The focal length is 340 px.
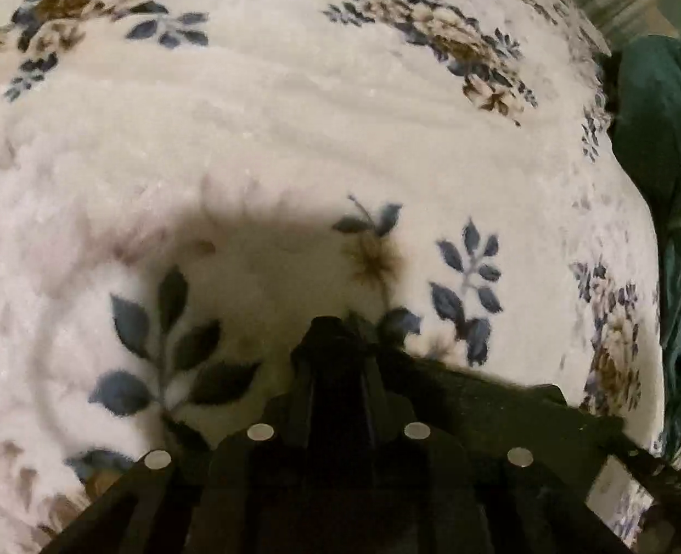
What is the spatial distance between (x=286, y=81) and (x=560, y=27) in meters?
0.683

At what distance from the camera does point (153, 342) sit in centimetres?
13.1

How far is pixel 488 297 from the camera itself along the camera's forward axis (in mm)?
211

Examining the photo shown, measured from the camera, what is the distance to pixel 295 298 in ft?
0.526

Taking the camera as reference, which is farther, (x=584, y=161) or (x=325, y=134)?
(x=584, y=161)

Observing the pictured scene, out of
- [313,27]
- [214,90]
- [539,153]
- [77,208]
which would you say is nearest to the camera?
[77,208]

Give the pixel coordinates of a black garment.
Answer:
[486, 399]

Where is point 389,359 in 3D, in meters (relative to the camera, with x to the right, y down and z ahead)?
(0.025, 0.042, 0.166)

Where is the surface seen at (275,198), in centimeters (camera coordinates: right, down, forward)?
(-3.3, -4.0, 16.6)

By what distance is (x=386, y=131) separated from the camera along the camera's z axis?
204 mm

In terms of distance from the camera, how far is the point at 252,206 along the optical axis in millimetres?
160

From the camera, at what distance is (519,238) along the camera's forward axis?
237 mm

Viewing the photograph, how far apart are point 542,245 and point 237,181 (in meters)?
0.242

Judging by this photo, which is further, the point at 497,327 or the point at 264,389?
the point at 497,327

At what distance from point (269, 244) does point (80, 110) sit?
0.451ft

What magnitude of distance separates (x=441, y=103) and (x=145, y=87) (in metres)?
0.212

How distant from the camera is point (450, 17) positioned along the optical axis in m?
0.282

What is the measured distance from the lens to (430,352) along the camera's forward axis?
185 mm
